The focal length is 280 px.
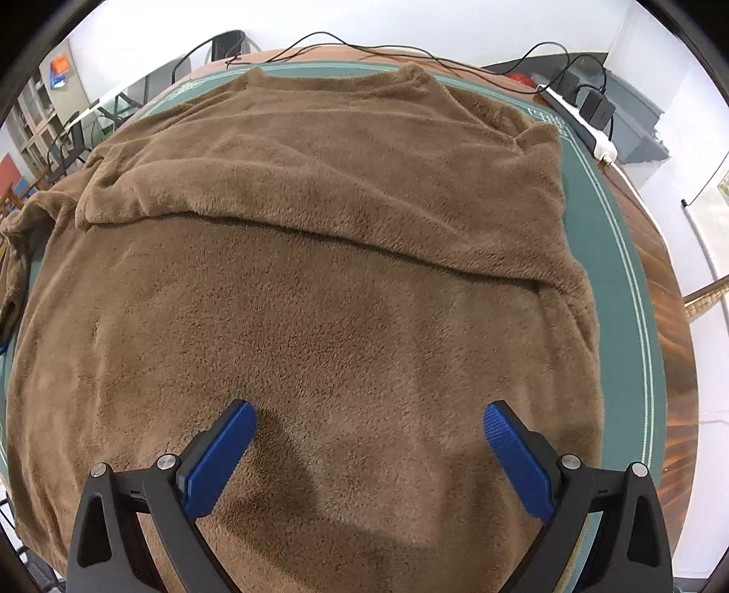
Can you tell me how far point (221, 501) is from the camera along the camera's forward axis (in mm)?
96

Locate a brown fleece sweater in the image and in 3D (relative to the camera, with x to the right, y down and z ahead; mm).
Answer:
(319,283), at (-25, -19, 139)

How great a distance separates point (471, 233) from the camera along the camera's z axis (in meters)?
0.151

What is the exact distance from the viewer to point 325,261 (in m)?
0.144

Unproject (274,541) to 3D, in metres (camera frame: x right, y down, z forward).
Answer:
(-0.042, 0.098, 0.091)

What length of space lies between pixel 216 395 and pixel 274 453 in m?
0.039

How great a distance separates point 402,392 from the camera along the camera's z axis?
0.396ft

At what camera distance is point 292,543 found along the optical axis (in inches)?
3.61

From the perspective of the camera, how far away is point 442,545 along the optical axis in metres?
0.094

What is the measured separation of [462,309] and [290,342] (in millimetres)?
86

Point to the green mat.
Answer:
(634, 292)

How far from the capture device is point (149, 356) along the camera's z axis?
0.119m

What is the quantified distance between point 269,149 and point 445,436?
0.742ft

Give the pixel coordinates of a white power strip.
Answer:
(583,128)

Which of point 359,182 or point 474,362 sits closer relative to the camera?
point 474,362

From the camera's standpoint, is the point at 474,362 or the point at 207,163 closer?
the point at 474,362

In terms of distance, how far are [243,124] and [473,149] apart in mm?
209

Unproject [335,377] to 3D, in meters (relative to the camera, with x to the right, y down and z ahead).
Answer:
(-0.015, 0.025, 0.122)

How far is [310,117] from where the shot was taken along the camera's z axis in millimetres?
202
